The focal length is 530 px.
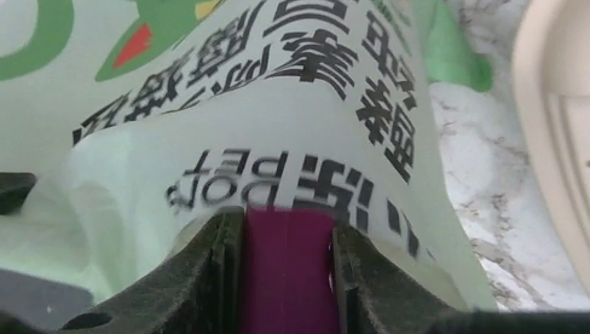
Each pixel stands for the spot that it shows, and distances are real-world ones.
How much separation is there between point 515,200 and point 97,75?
26.2cm

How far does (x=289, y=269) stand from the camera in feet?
0.360

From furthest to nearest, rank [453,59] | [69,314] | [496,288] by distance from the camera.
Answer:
[69,314]
[496,288]
[453,59]

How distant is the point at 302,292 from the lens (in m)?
0.107

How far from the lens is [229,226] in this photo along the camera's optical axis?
0.118 meters

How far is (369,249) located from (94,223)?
0.076m

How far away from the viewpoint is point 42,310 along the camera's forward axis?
0.623m

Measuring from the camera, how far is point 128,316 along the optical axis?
75 millimetres

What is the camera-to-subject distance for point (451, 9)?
0.288 metres

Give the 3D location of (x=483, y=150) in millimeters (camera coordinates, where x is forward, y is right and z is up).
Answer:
(327, 118, 10)

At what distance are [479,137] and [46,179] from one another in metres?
0.248

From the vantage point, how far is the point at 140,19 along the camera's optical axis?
0.226 meters

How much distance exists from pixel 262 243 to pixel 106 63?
13.8cm

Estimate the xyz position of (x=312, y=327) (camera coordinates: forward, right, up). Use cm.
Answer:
(10.3, 0.3, -3.1)

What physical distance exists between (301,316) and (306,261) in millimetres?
12

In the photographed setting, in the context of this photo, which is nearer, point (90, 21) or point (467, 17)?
point (90, 21)

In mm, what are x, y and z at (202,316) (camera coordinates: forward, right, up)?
(82, -14, -23)

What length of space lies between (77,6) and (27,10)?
2.0cm

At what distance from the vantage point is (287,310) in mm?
104

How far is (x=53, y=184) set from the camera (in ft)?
0.550

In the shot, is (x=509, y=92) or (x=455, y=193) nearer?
(x=509, y=92)

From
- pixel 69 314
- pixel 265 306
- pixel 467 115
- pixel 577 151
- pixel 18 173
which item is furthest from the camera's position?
pixel 69 314

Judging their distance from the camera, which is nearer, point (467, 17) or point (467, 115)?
point (467, 17)
